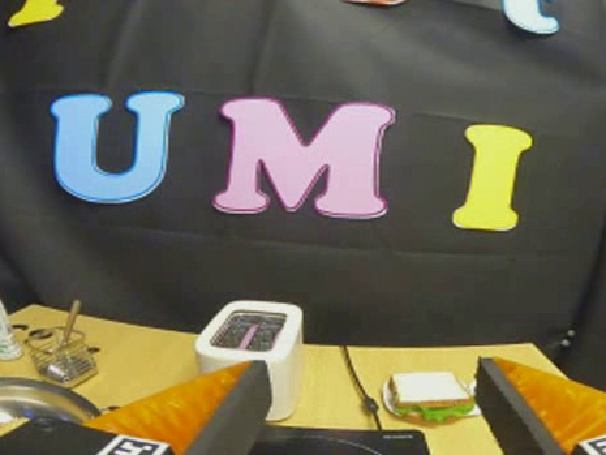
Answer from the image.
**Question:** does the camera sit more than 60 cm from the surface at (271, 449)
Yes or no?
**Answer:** no

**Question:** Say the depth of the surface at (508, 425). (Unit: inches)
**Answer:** Close to 3.6 in.

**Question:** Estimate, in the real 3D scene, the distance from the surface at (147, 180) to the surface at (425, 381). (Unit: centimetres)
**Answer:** Roughly 73.3 cm.

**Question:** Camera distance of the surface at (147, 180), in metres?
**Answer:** Around 0.850 m.

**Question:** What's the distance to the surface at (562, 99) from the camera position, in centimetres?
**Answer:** Around 72.6 cm.

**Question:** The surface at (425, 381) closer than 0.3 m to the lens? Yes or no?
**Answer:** no

